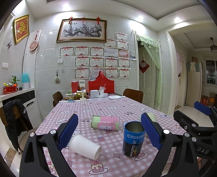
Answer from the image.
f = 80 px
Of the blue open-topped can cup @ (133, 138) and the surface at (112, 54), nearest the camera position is the blue open-topped can cup @ (133, 138).
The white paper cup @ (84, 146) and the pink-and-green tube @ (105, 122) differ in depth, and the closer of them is the white paper cup.
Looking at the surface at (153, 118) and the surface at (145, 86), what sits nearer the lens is the surface at (153, 118).
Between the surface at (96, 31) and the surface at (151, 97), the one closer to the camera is the surface at (96, 31).
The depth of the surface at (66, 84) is 1.30 m.
